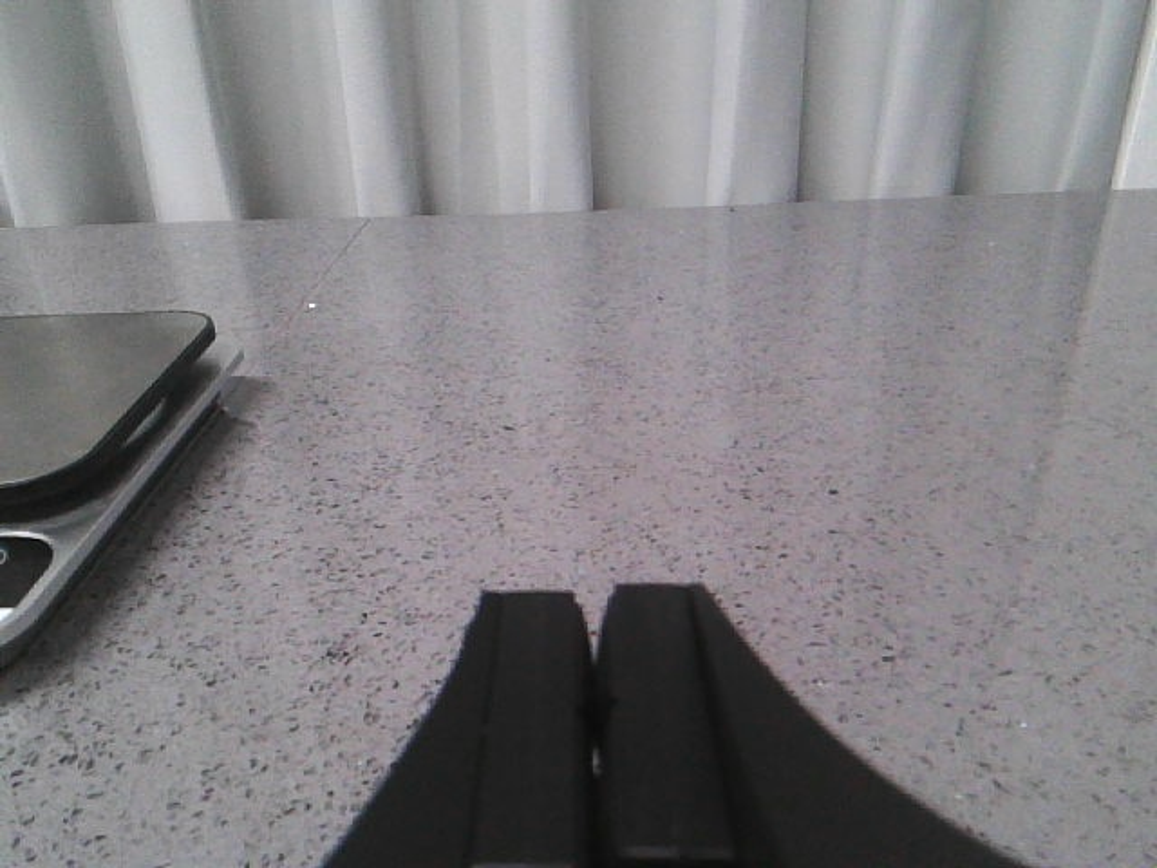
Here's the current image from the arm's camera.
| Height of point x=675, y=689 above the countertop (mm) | 100 |
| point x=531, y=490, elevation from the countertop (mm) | 0 |
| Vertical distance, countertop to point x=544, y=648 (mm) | 100 |
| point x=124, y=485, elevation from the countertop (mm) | 22 |
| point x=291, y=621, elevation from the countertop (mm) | 0 |
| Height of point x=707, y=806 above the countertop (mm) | 101 |
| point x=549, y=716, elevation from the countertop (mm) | 102 |
